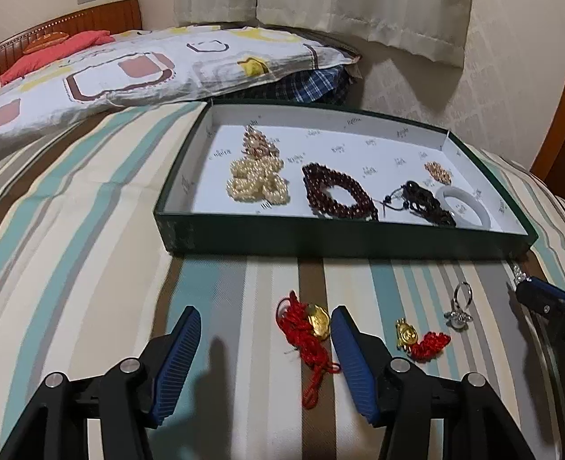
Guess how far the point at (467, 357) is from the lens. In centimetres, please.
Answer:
13.4
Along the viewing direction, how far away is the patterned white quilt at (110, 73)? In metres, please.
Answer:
0.463
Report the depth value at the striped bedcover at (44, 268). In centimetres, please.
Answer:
14.4
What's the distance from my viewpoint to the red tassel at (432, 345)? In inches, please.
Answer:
5.1
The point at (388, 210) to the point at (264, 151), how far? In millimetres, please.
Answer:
128
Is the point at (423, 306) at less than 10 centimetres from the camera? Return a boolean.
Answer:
False
